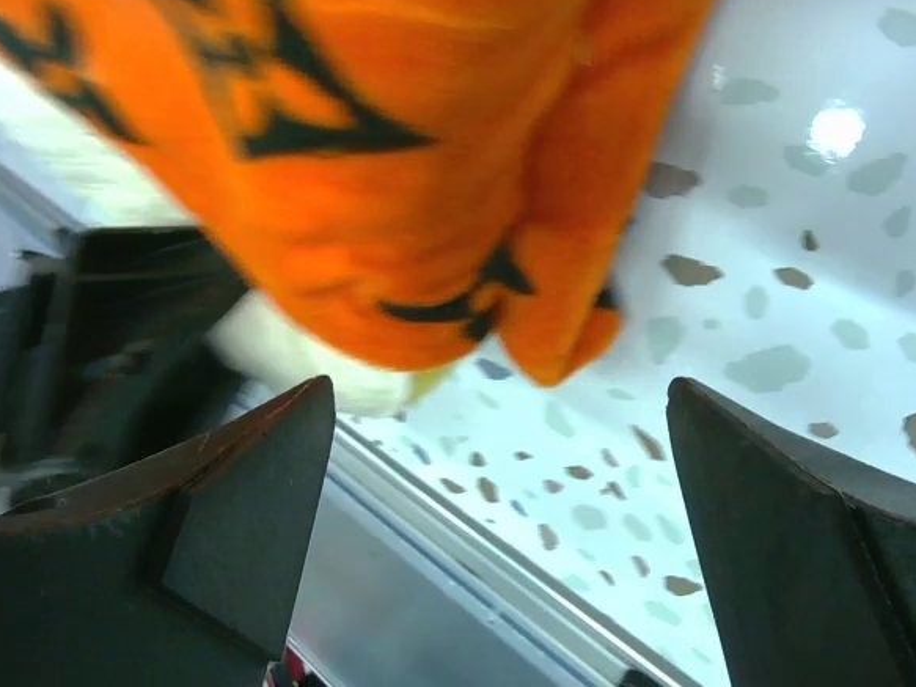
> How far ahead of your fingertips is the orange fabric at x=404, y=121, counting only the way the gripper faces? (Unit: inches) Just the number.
1.2
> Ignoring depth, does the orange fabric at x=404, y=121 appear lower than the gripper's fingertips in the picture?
no
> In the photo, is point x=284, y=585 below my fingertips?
yes
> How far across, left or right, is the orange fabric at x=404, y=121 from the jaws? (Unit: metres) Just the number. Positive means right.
-0.019
